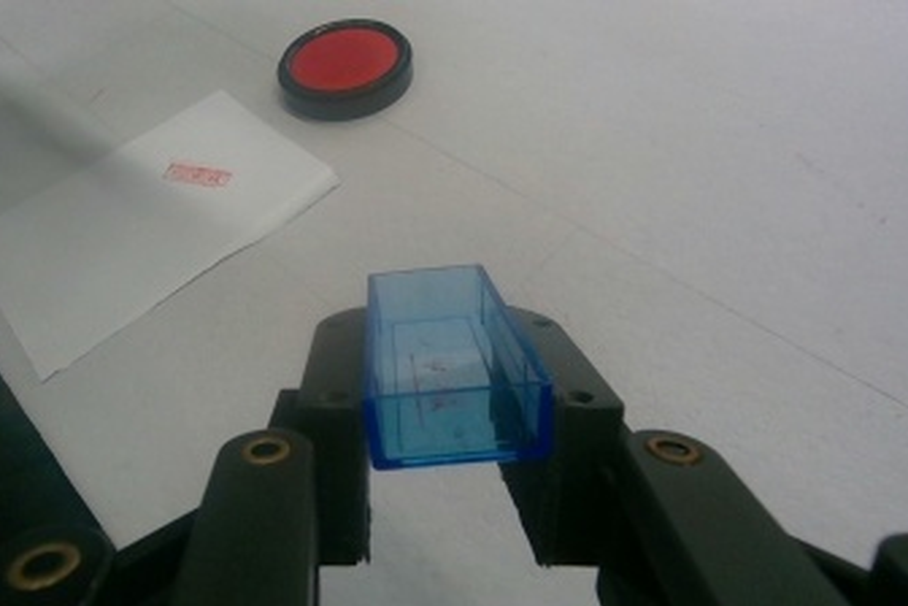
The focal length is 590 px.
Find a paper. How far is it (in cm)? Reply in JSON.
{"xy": [125, 231], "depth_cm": 26.4}
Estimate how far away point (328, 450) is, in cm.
7.7
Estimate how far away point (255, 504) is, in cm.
6.1
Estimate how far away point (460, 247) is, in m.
0.234
